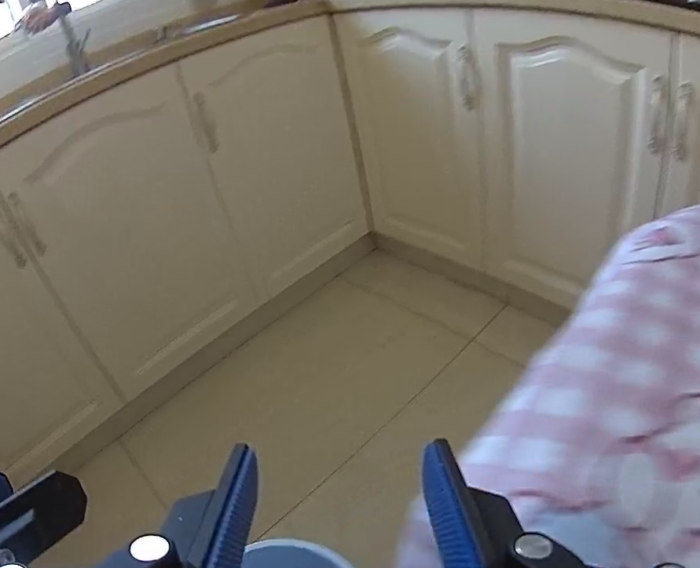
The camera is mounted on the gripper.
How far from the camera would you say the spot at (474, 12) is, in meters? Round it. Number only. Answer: 0.82
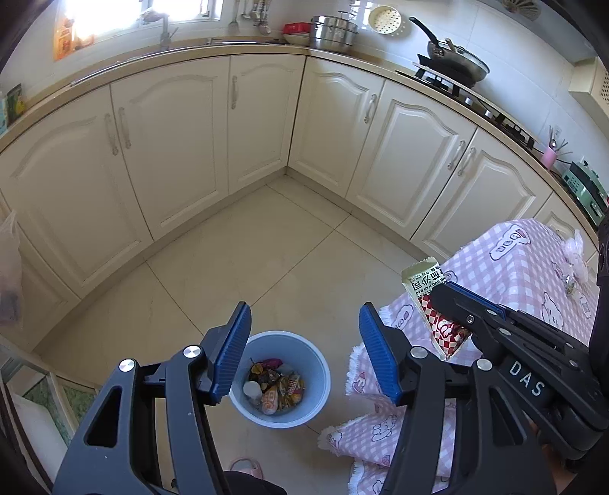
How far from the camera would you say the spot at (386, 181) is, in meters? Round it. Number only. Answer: 1.01
